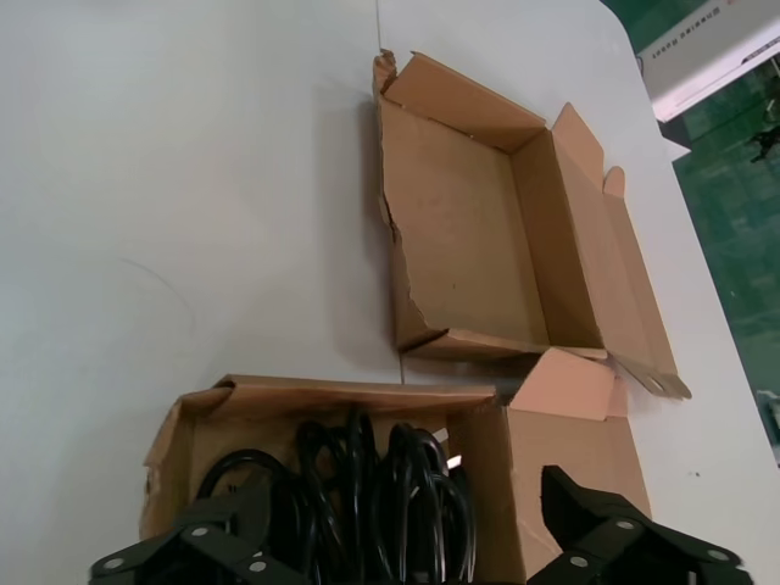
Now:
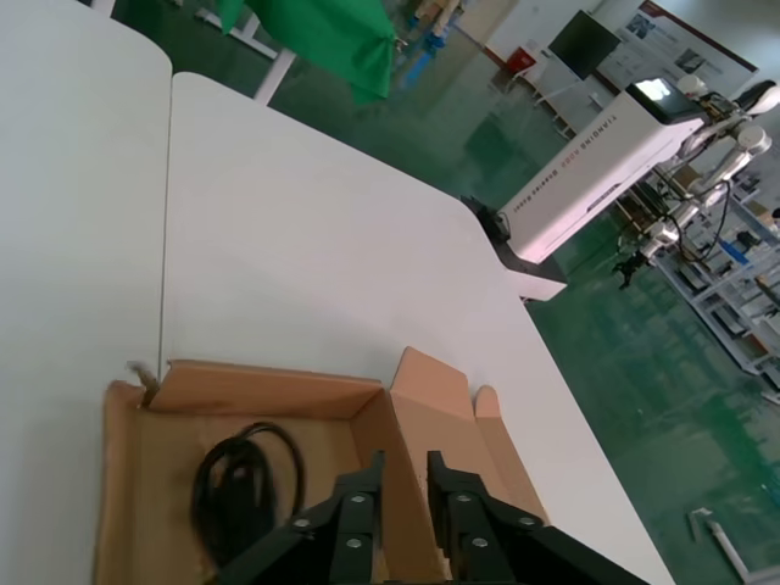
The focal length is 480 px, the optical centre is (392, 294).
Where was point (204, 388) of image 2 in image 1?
[425, 85]
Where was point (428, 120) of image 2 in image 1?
out of view
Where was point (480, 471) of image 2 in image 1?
[604, 221]
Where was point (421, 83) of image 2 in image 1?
out of view
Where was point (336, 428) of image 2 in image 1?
[501, 157]
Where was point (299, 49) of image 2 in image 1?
out of view
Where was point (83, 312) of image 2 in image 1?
[332, 22]
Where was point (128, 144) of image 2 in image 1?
out of view
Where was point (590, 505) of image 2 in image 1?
[684, 285]
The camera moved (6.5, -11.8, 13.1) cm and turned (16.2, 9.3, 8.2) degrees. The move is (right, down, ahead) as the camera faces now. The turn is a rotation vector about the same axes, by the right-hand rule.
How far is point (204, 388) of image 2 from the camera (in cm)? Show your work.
In image 1: (425, 85)
Lens distortion: small
Without the rotation = (425, 85) rotated by (-16.2, -9.3, -8.2) degrees = (328, 234)
Shift in y = 234 - 388 = -154 px
Pixels from centre = 234 - 294 = -60 px
Depth = (focal length * move down - pixels from centre * move ahead) / shift = (480 * (-11.8) - (-60) * 13.1) / (-154) = (-5664 - (-786)) / (-154) = -4878 / (-154) = 31.7 cm
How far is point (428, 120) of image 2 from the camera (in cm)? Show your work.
In image 1: out of view, so can't triangulate
Depth ≈ 363.5 cm
